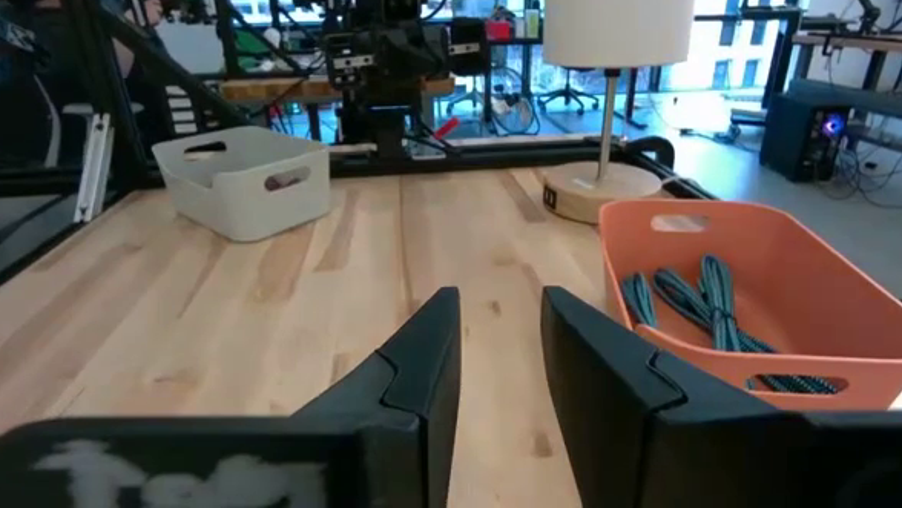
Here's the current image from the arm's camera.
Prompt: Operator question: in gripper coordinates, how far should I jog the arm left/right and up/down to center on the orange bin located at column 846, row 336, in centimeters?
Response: 22.2 cm right; 11.2 cm down

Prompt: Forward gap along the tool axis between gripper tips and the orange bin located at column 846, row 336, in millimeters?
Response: 164 mm

